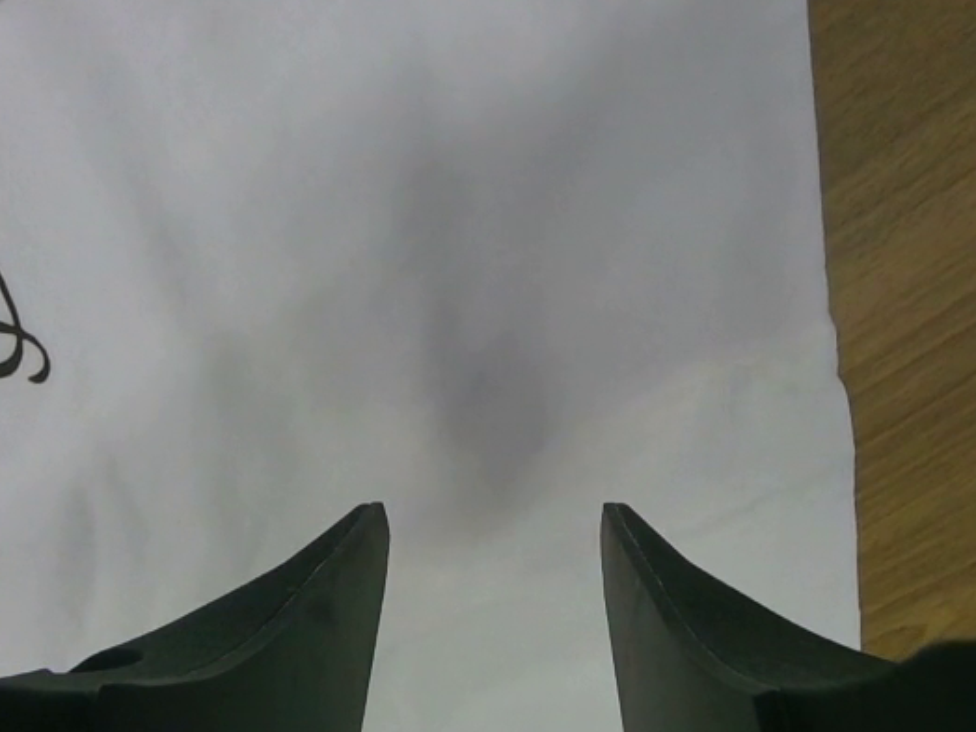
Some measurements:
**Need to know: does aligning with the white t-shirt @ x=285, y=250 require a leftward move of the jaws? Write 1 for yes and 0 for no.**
1

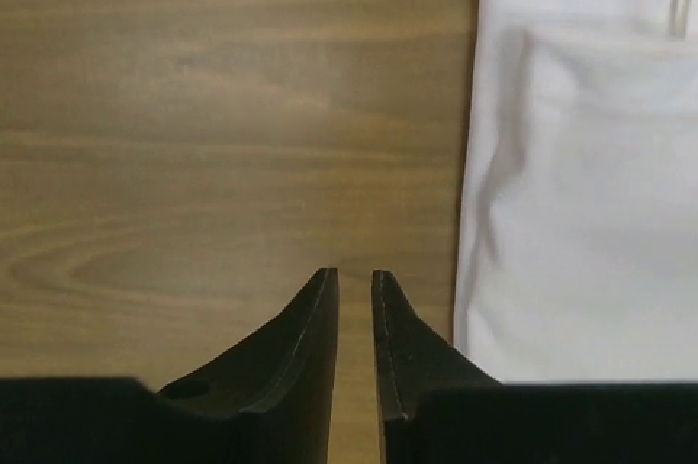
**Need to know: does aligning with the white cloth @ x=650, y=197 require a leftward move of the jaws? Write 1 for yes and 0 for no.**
0

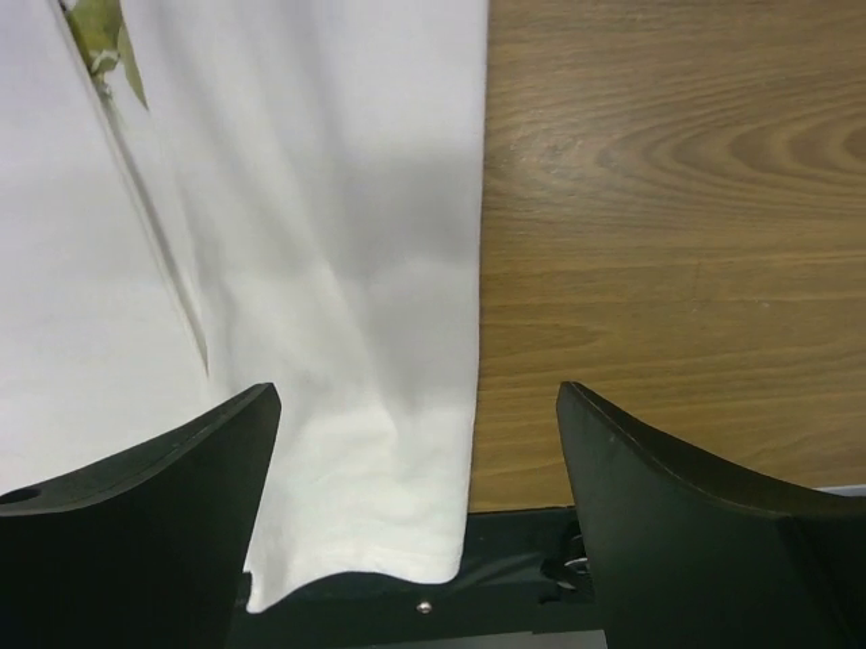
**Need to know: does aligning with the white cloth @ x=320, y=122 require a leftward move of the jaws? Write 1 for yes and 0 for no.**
1

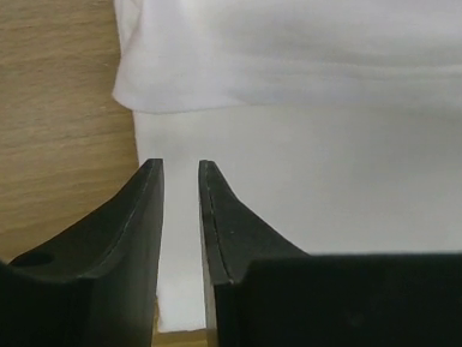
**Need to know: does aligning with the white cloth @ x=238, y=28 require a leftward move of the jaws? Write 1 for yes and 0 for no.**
0

